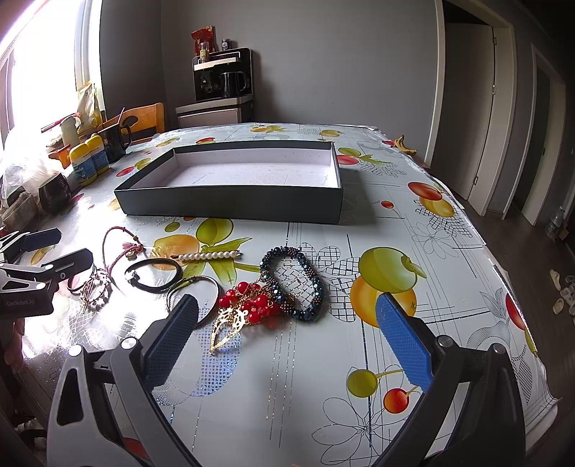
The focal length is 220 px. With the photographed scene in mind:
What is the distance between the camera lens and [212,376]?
0.112 metres

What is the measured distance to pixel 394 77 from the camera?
3.454 ft

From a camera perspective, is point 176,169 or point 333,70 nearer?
point 176,169

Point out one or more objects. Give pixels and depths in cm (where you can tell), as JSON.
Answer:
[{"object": "wooden chair", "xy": [144, 120], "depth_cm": 70.3}, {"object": "dark beaded bracelet", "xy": [293, 284]}, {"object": "coffee machine", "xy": [223, 75], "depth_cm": 105.8}, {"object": "pearl clip", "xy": [208, 256], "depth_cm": 19.0}]

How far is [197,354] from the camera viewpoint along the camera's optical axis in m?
0.123

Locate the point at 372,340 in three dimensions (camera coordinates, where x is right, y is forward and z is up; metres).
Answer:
(0.059, 0.128, -0.070)

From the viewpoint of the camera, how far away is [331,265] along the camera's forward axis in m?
0.184

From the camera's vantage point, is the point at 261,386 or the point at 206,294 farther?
the point at 206,294

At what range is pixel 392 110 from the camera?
1207mm

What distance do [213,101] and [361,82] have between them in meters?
0.938

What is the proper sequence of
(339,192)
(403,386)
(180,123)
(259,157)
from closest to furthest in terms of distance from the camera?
(403,386) < (339,192) < (259,157) < (180,123)

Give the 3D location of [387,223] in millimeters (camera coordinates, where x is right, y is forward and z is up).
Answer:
(114, 227, 14)

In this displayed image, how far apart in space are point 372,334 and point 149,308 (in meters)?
0.171

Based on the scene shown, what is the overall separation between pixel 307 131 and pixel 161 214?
456 millimetres

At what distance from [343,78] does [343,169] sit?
48.55 inches

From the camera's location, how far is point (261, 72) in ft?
3.806

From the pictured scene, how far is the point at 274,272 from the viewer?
18.0 centimetres

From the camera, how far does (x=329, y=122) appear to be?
1332 millimetres
